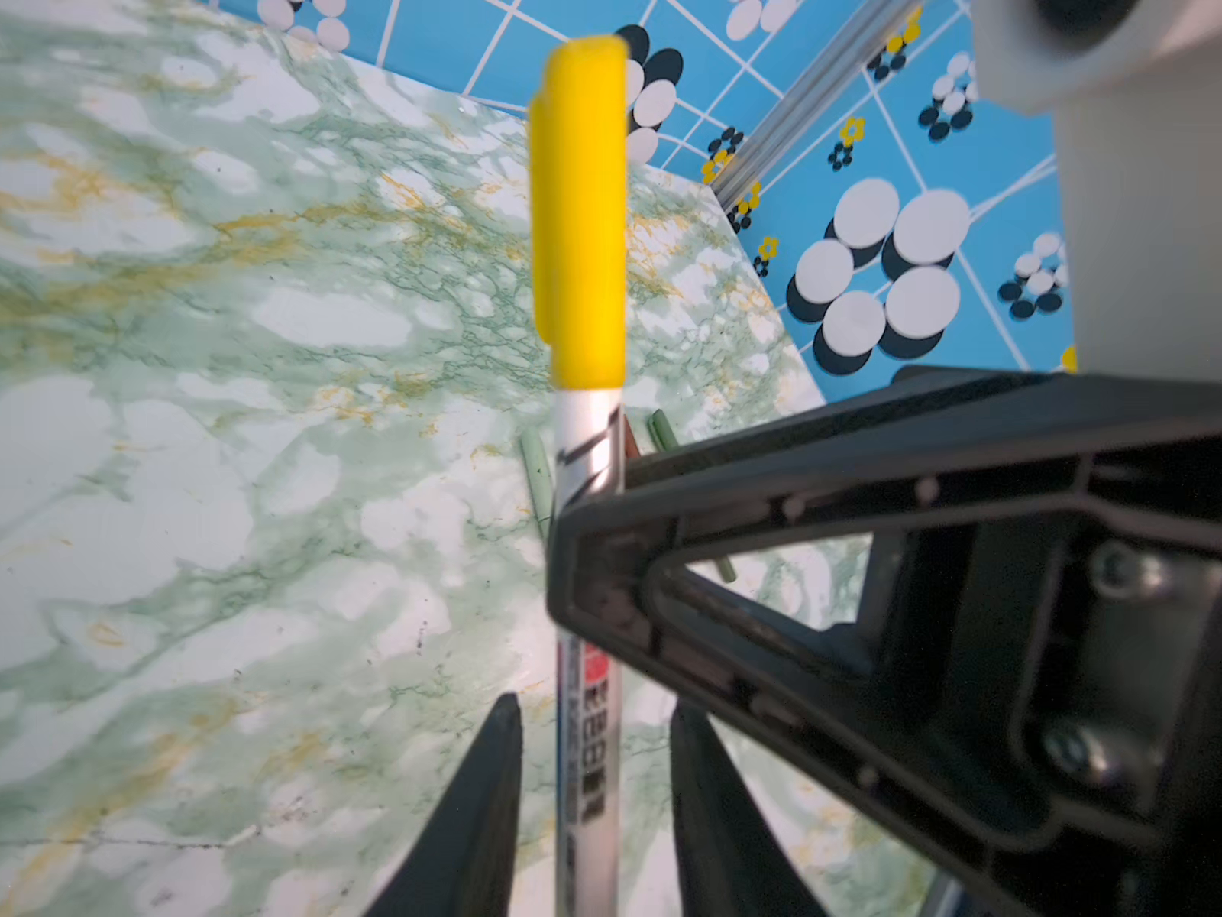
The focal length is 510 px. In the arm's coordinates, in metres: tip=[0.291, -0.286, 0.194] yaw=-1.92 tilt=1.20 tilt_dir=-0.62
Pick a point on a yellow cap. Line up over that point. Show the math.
Yellow cap: pixel (580, 160)
Spot straight below the gripper: (586, 721)
Gap right in the image ~ -0.043 m
Gap up in the image ~ 0.047 m
Image right, in the arm's axes = (cos(yaw), sin(yaw)) = (cos(-1.92), sin(-1.92)) = (-0.342, -0.940)
Image up, in the arm's axes = (-sin(yaw), cos(yaw)) = (0.940, -0.342)
Move = gap right * image right + gap up * image up = -0.043 * (-0.342, -0.940) + 0.047 * (0.940, -0.342) = (0.059, 0.024) m
New position = tip + move = (0.291, -0.286) + (0.059, 0.024) = (0.350, -0.262) m
Distance to move = sqrt(0.059**2 + 0.024**2) = 0.064 m
Lined up before the move (within 0.02 m)? 0.064 >= 0.02, so no
